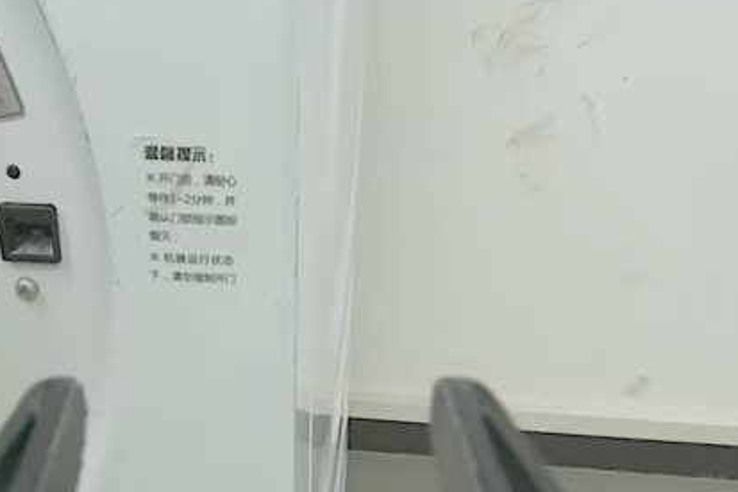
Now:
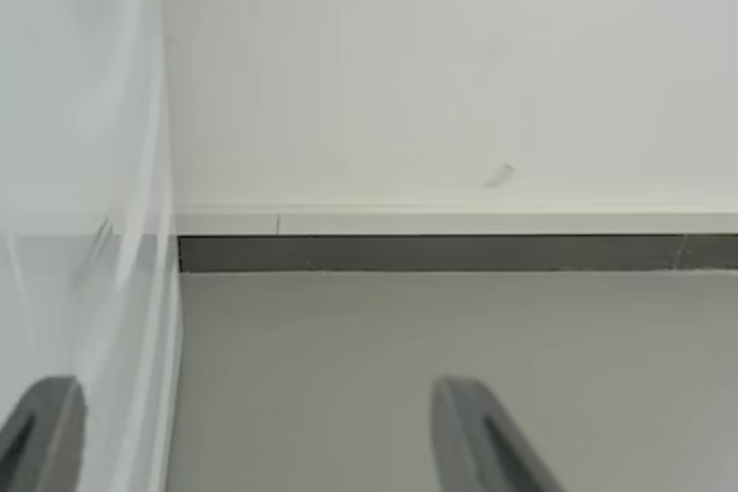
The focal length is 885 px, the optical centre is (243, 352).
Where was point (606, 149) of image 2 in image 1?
[737, 370]
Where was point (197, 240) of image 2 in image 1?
[365, 423]
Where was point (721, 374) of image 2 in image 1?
out of view
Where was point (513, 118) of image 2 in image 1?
[651, 339]
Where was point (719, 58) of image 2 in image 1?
out of view
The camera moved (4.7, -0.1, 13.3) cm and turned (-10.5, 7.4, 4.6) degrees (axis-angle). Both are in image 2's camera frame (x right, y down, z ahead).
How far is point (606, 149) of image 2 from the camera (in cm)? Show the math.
Match in image 1: (737, 370)
Lens distortion: small
Without the rotation = (737, 370) rotated by (10.5, -7.4, -4.6) degrees = (597, 177)
Disparity in y = 177 - 149 = 28 px
Pixels from centre = 177 - 352 = -175 px
Depth = (focal length * move down - pixels from centre * move ahead) / disparity = (885 * (-0.1) - (-175) * 13.3) / 28 = (-88.5 - (-2327.5)) / 28 = 2239 / 28 = 80.0 cm
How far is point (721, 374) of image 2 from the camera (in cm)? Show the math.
Match in image 1: out of view, so can't triangulate
Depth by eye ~ 75.9 cm
